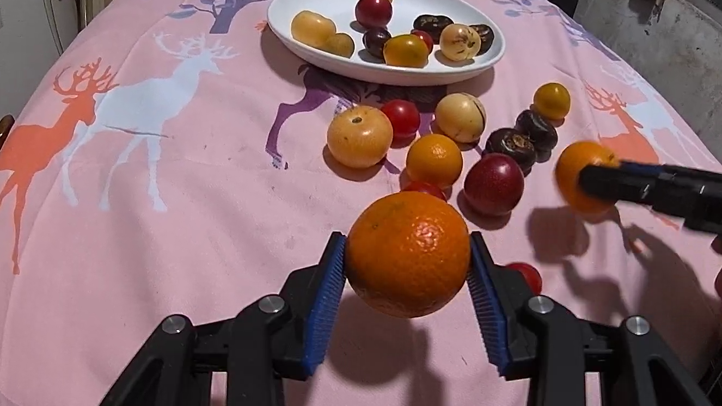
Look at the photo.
The pale round fruit at pixel (459,113) width (m)? Reply in plain English.
Looks like 0.038 meters.
Tell me the width of the orange at pixel (408,246) in the real world. [m] Reply in plain English.
Something like 0.041 meters.
which of the red tomato at pixel (404,116) and the orange at pixel (408,246) does the camera see from farther away
Reply in plain English.
The farther one is the red tomato.
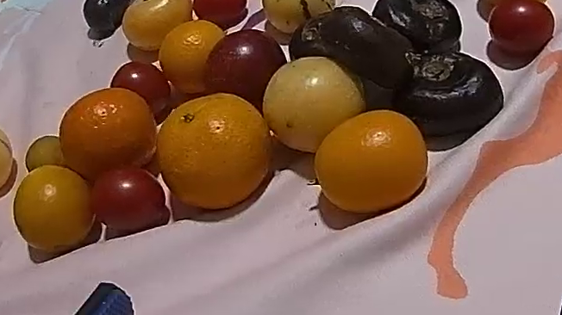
The orange fruit at pixel (373,162) width (m)? Reply in plain English.
Looks like 0.040 meters.
